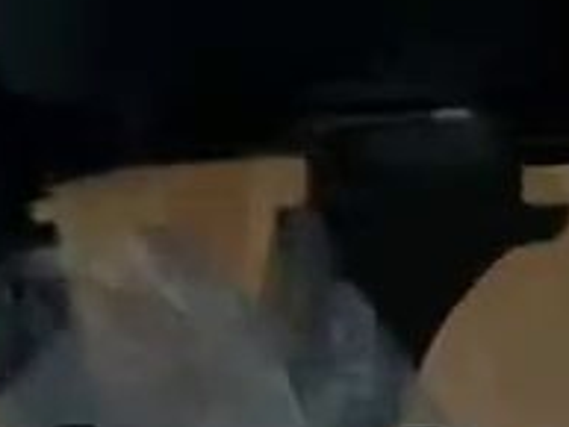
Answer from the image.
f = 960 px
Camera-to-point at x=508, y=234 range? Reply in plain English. Seen from the camera, the point at x=508, y=234 lies at a depth of 14.2 cm.
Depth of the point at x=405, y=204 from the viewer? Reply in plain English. The range from the camera to the point at x=405, y=204 is 13.3 cm.
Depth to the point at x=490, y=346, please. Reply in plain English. The estimated depth of the point at x=490, y=346 from the camera is 33.7 cm.
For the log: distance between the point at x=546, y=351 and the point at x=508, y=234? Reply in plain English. The point at x=546, y=351 and the point at x=508, y=234 are 20.0 cm apart.
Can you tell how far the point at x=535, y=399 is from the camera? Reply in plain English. In camera coordinates, the point at x=535, y=399 has a depth of 31.3 cm.
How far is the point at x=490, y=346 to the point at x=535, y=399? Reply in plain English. The point at x=535, y=399 lies at a distance from the point at x=490, y=346 of about 2.9 cm.
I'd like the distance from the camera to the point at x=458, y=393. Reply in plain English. The depth at the point at x=458, y=393 is 32.3 cm.
